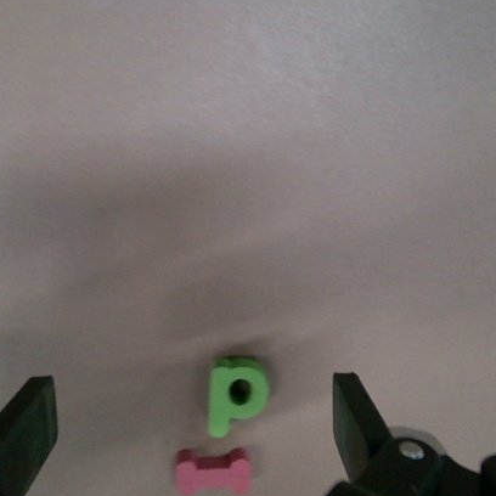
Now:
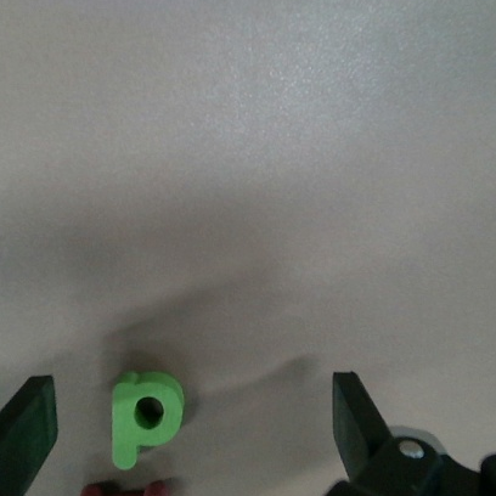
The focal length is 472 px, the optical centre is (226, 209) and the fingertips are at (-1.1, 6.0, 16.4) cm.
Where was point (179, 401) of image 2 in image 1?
[265, 383]
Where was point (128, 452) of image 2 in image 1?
[221, 423]
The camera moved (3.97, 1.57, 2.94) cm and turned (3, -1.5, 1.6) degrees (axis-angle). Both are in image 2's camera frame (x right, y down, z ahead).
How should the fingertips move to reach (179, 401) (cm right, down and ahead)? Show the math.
Same point in image 1: (265, 383)
Lens distortion: small
Corrected for the turn = (265, 383) rotated by (-3, 1.5, -1.6) degrees = (284, 411)
Shift in x = 284 - 179 = 105 px
Pixels from centre = 284 - 226 = 58 px
Depth = (focal length · move right - pixels from centre · move ahead) / shift = (472 · 3.97 - 58 · 2.94) / 105 = (1873.84 - 170.52) / 105 = 1703.32 / 105 = 16.2 cm
Right of the camera = (x - centre x) · depth / focal length = (179 - 226) · 16.2 / 472 = -1.6 cm
Down from the camera = (y - centre y) · depth / focal length = (401 - 209) · 16.2 / 472 = 6.6 cm
Offset = (right, down, depth) - fingertips = (-1.6, 6.6, 16.2) - (-1.1, 6.0, 16.4) = (-0.5, 0.6, -0.2) cm
Between the fingers? yes
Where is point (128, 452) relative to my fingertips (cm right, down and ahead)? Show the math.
Same point in image 1: (221, 423)
Lens distortion: small
Corrected for the turn = (221, 423) rotated by (-3, 1.5, -1.6) degrees = (240, 453)
Shift in x = 240 - 128 = 112 px
Pixels from centre = 240 - 226 = 14 px
Depth = (focal length · move right - pixels from centre · move ahead) / shift = (472 · 3.97 - 14 · 2.94) / 112 = (1873.84 - 41.16) / 112 = 1832.68 / 112 = 16.4 cm
Right of the camera = (x - centre x) · depth / focal length = (128 - 226) · 16.4 / 472 = -3.4 cm
Down from the camera = (y - centre y) · depth / focal length = (452 - 209) · 16.4 / 472 = 8.4 cm
Offset = (right, down, depth) - fingertips = (-3.4, 8.4, 16.4) - (-1.1, 6.0, 16.4) = (-2.3, 2.4, 0.0) cm
Between the fingers? no
